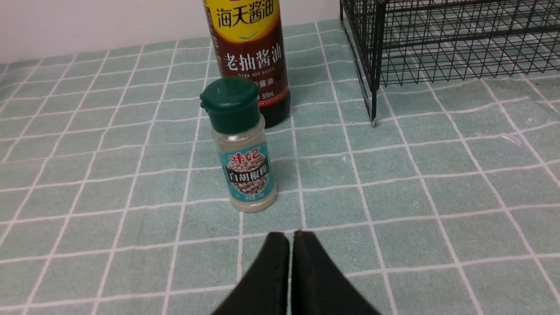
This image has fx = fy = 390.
1. Depth check: is the spot at <15, 189> in front of the spot at <215, 128> from the camera's point of view? Reply YES or NO.
NO
2. Please tell me whether the spot at <102, 154> or the spot at <374, 242> is farther from the camera.
the spot at <102, 154>
3. Given the spot at <121, 239> and the spot at <40, 159>, return the one closer to the camera.
the spot at <121, 239>
